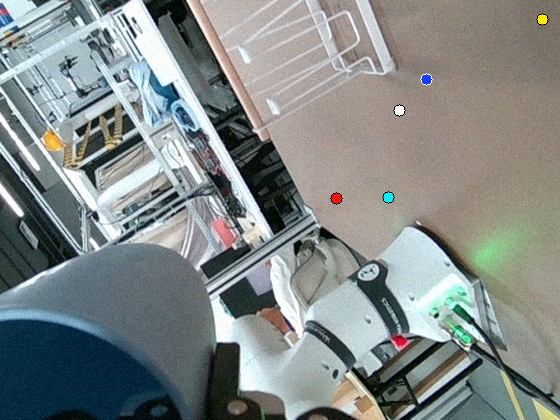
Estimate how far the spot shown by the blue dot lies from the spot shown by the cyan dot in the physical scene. ~35.1 cm
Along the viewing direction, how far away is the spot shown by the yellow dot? ~40.4 cm
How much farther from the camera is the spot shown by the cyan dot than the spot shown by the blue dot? ~32.5 cm
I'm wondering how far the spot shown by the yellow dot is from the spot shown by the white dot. ~29.2 cm
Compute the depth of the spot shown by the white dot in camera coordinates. ~69.2 cm
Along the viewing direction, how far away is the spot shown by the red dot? ~123.1 cm
